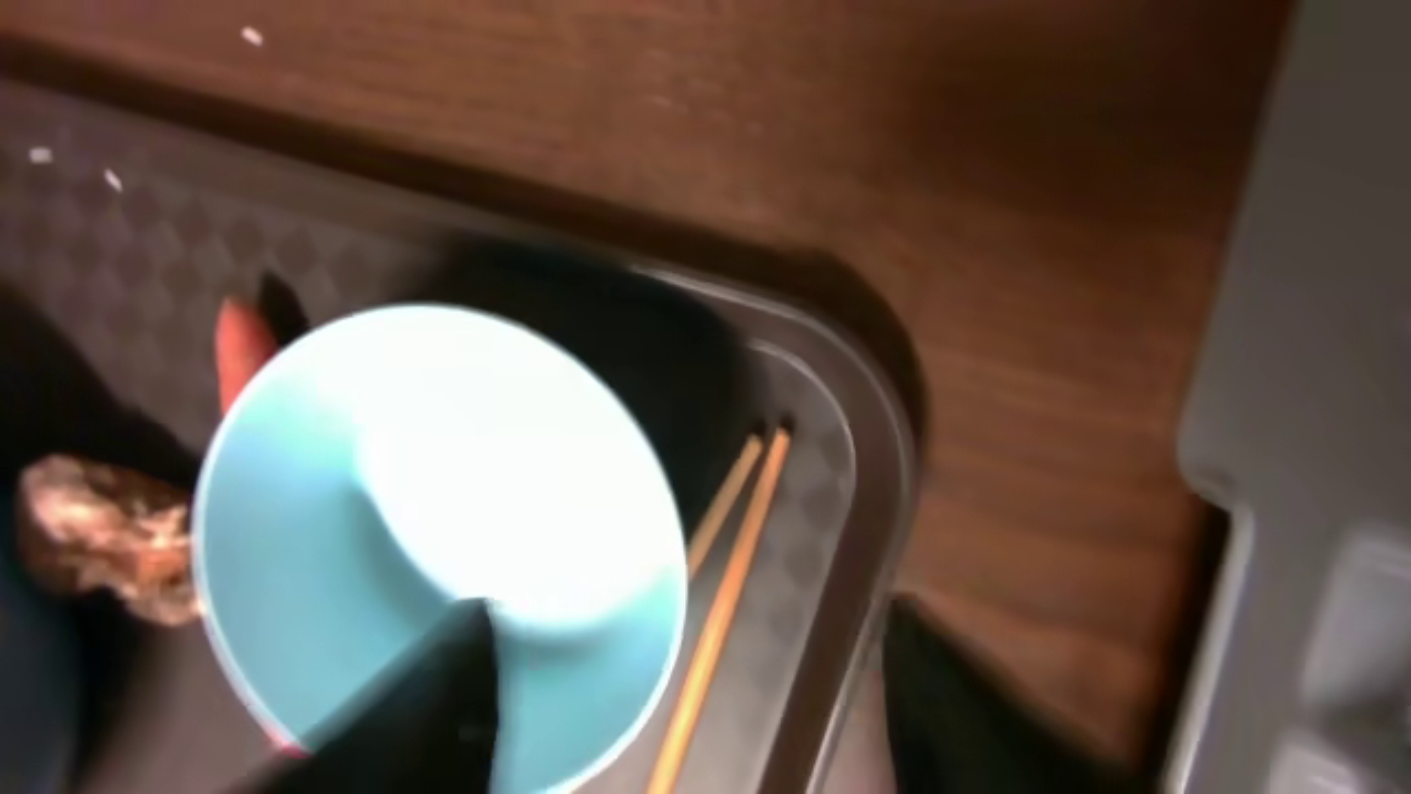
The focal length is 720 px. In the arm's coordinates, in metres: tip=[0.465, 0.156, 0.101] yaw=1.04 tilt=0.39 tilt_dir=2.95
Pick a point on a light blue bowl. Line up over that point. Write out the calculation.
Light blue bowl: pixel (320, 598)
Where the gripper would land: (750, 496)
Gap right in the image ≈ -0.109 m
Gap up in the image ≈ -0.024 m
Image right, in the arm's axes = (cos(yaw), sin(yaw)) = (cos(1.04), sin(1.04)) = (0.506, 0.862)
Image up, in the arm's axes = (-sin(yaw), cos(yaw)) = (-0.862, 0.506)
Move = gap right × image right + gap up × image up = -0.109 × (0.506, 0.862) + (-0.024) × (-0.862, 0.506) = (-0.034, -0.106) m
Target = tip + move = (0.465, 0.156) + (-0.034, -0.106) = (0.431, 0.050) m
Distance to move = √((-0.034)² + (-0.106)²) = 0.111 m
Already lined up (within 0.02 m)? 0.111 ≥ 0.02, so no
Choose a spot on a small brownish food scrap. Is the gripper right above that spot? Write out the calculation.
Small brownish food scrap: pixel (104, 517)
Where the gripper would land: (750, 496)
Gap right in the image ≈ -0.184 m
Gap up in the image ≈ -0.009 m
Image right, in the arm's axes = (cos(yaw), sin(yaw)) = (cos(1.04), sin(1.04)) = (0.506, 0.862)
Image up, in the arm's axes = (-sin(yaw), cos(yaw)) = (-0.862, 0.506)
Move = gap right × image right + gap up × image up = -0.184 × (0.506, 0.862) + (-0.009) × (-0.862, 0.506) = (-0.085, -0.163) m
Target = tip + move = (0.465, 0.156) + (-0.085, -0.163) = (0.380, -0.007) m
Distance to move = √((-0.085)² + (-0.163)²) = 0.184 m
Lined up (within 0.02 m)? 0.184 ≥ 0.02, so no
